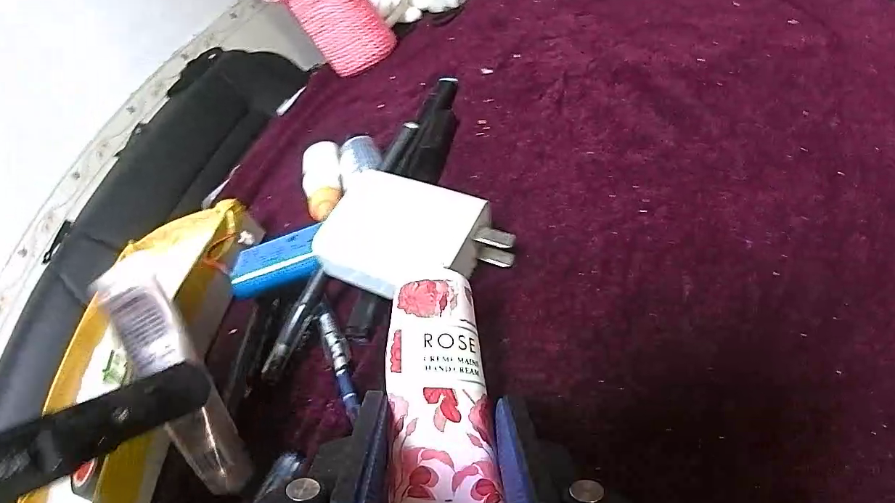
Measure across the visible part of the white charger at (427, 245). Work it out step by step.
Physical size ≈ 7.3 cm
Endpoints: (326, 218), (507, 267)
Apparent size = √((507 - 326)² + (267 - 218)²) = 188 px
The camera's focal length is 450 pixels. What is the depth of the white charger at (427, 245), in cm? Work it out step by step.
Depth = focal length × physical size / apparent size = 450 × 7.3 / 188 = 17.5 cm
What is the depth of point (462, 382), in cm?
12.0
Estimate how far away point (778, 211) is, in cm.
12.0
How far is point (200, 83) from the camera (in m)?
1.157
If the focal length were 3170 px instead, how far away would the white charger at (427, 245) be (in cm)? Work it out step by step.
Depth = focal length × physical size / apparent size = 3170 × 7.3 / 188 = 123.1 cm
